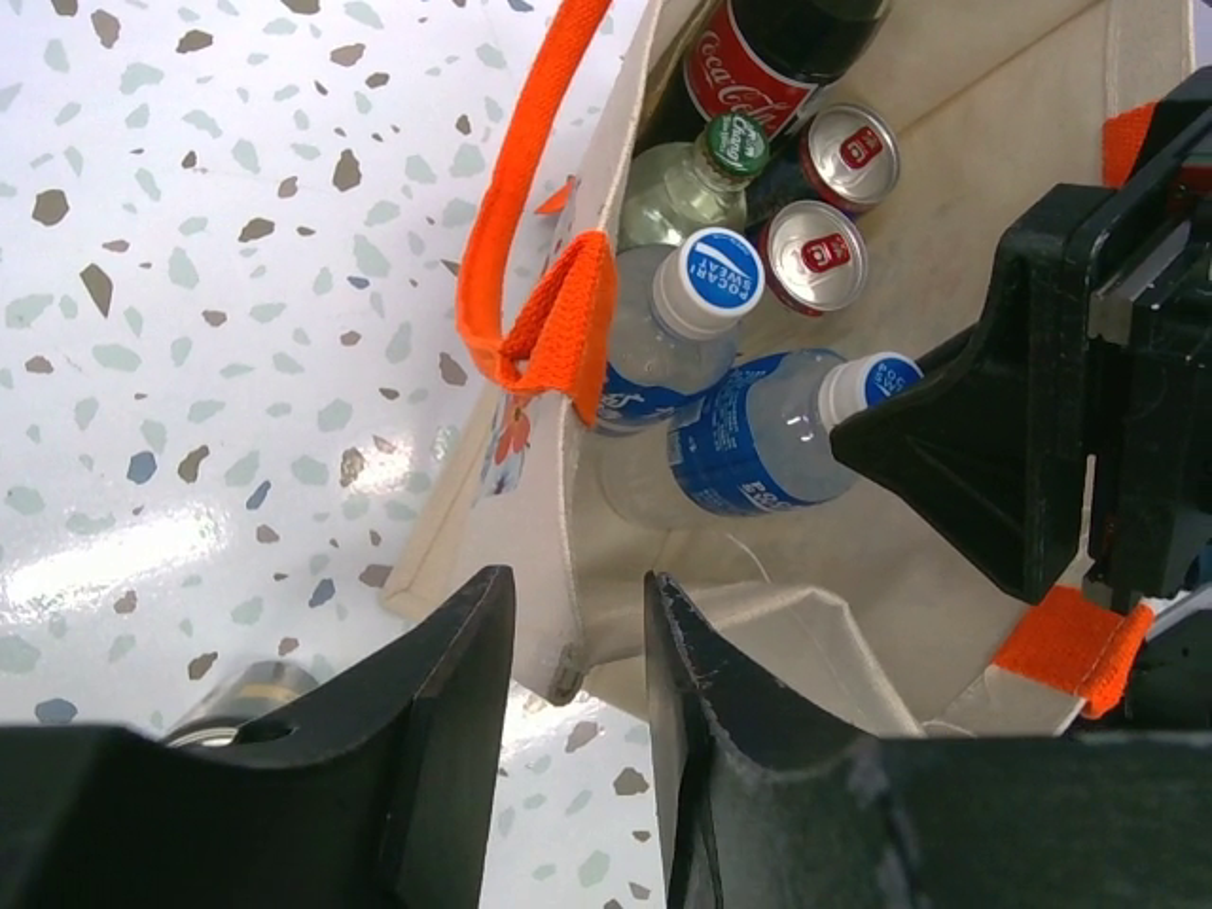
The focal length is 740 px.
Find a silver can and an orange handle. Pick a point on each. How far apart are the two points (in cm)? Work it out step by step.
Silver can: pixel (809, 247), depth ~ 32.7 cm
Orange handle: pixel (553, 351), depth ~ 15.8 cm
Offset across the image ~ 12.2 cm
Depth offset = 32.7 - 15.8 = 16.9 cm
Total distance = sqrt(offset across the image**2 + depth offset**2) = sqrt(12.2**2 + 16.9**2) = 20.8 cm
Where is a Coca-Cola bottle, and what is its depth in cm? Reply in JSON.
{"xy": [764, 55], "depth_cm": 28.8}
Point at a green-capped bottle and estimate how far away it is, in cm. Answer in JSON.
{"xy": [684, 184], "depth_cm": 29.8}
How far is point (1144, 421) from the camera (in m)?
0.135
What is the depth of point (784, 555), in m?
0.360
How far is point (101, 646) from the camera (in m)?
0.336
